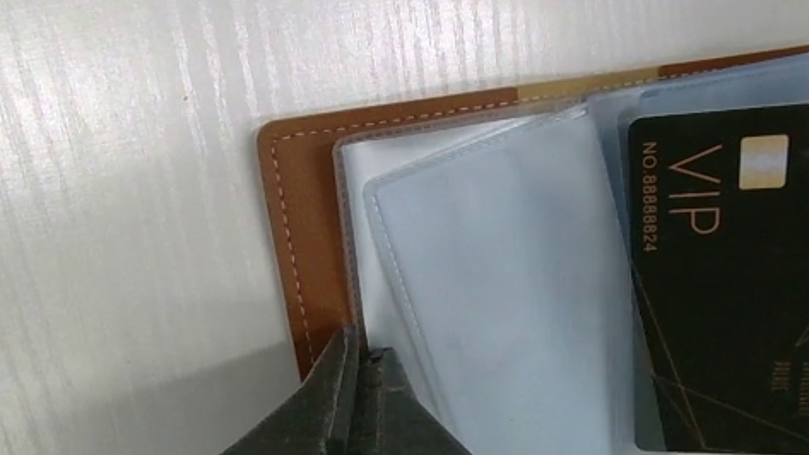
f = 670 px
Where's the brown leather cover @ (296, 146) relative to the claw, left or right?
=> Left
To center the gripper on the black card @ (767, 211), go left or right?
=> Right
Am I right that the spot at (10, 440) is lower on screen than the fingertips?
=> Yes
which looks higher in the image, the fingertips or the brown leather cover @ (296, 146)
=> The brown leather cover @ (296, 146)
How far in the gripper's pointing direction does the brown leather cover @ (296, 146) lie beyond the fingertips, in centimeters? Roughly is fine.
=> 3 centimeters
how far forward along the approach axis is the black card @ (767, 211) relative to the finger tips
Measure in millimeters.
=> 19 millimeters
